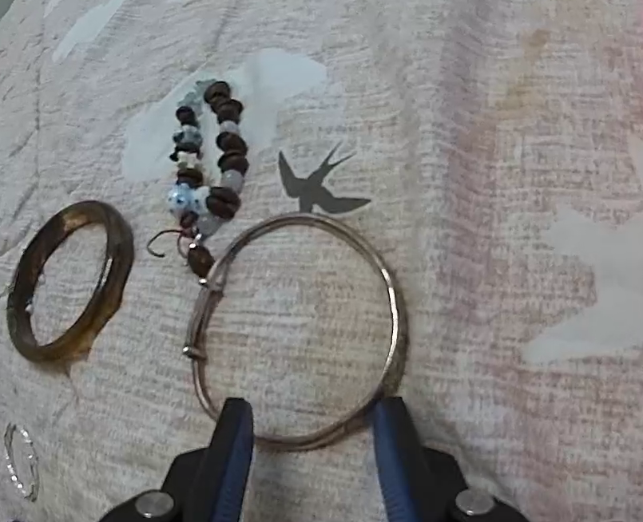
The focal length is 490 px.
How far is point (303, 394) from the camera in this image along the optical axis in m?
0.126

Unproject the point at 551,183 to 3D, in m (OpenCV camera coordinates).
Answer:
(0.059, -0.020, 0.116)

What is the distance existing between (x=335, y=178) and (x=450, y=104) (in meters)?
0.042

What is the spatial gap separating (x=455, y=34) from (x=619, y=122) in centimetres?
6.3

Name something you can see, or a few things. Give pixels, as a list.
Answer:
- bangle (301,333)

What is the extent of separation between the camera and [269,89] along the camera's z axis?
18.3cm

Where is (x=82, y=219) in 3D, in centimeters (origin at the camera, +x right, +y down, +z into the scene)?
(-10.9, -2.0, 20.5)

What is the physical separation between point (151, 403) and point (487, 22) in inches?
6.68

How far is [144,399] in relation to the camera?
0.149 meters

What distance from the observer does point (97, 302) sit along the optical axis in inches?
6.82

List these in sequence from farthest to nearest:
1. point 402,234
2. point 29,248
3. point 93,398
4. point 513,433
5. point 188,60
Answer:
point 188,60 > point 29,248 > point 93,398 > point 402,234 > point 513,433

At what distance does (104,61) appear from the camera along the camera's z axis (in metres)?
0.289

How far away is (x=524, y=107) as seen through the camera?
0.422 ft

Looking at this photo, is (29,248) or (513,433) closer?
(513,433)

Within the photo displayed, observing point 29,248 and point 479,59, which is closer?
point 479,59

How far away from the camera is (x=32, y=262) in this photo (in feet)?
0.682

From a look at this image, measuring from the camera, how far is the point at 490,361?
105 millimetres
